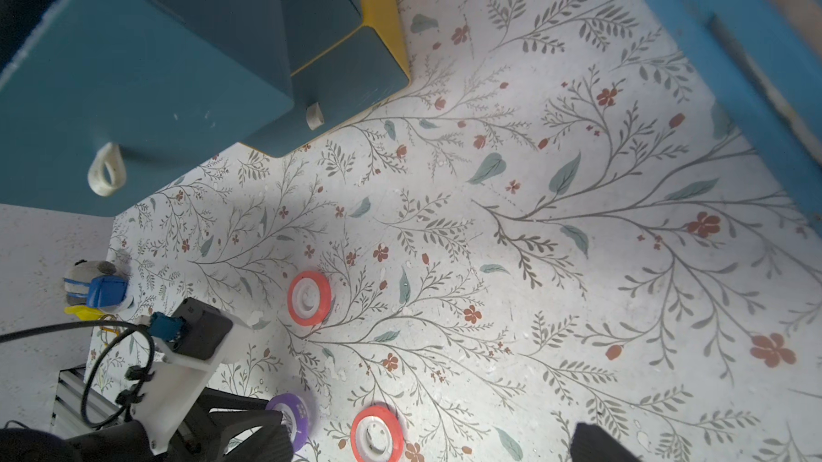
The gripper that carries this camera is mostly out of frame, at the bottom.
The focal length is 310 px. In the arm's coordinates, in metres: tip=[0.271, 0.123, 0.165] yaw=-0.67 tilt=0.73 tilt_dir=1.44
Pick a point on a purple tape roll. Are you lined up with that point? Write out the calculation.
Purple tape roll: at (285, 403)
Going straight down, the gripper lands at: (517, 368)
Error right in the image: about -0.227 m
Error up in the image: about -0.044 m
Image right, in the arm's axes = (cos(yaw), sin(yaw)) = (cos(-0.67), sin(-0.67)) = (0.784, -0.621)
Image up, in the arm's axes = (-sin(yaw), cos(yaw)) = (0.621, 0.784)
Move = error right * image right + error up * image up = -0.227 * (0.784, -0.621) + (-0.044) * (0.621, 0.784) = (-0.205, 0.106) m
Goal = tip + move = (0.271, 0.123) + (-0.205, 0.106) = (0.066, 0.229) m
Distance to move = sqrt((-0.205)^2 + 0.106^2) = 0.231 m
Lined up (within 0.02 m)? 0.231 >= 0.02, so no
